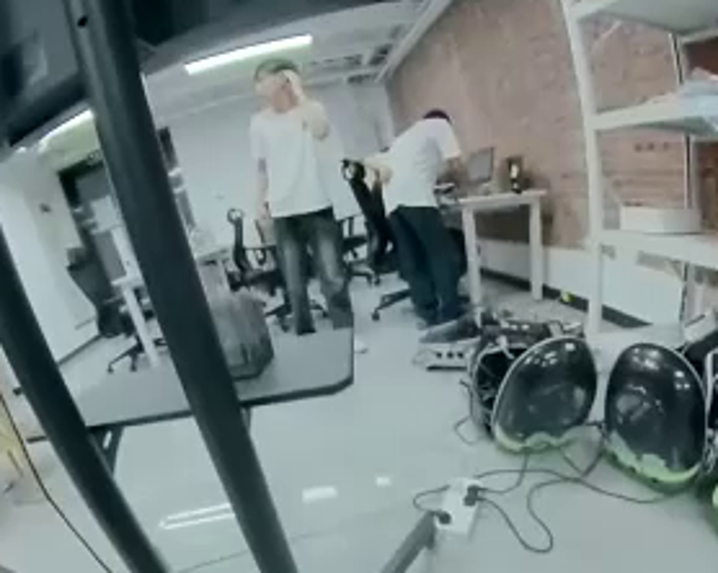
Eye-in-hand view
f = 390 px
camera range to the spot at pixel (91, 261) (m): 3.02
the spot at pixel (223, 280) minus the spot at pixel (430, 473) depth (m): 2.50
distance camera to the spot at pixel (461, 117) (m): 3.69
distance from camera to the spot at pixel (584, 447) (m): 1.12
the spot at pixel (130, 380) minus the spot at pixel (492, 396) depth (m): -0.72
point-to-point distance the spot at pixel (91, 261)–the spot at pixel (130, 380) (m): 3.15
